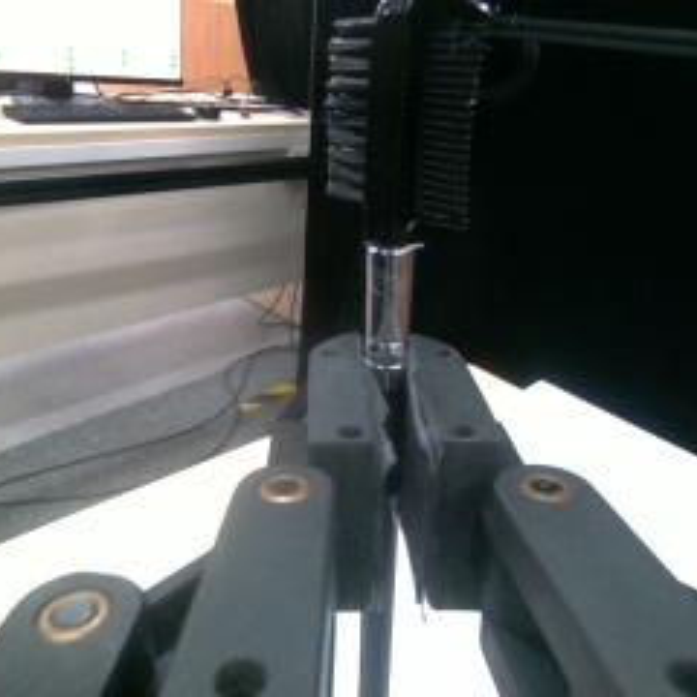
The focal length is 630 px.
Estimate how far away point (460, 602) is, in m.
0.082
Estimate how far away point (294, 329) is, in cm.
211.1
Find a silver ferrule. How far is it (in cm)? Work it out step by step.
Position in the image: (390, 259)
Opposite edges: (389, 381), (393, 248)
Apparent span = sqrt((393 - 389)^2 + (381 - 248)^2) = 133 px
Actual span ≈ 2.1 cm
Depth = focal length * actual span / apparent span = 630 * 2.1 / 133 = 9.9 cm
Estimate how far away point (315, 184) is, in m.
1.330
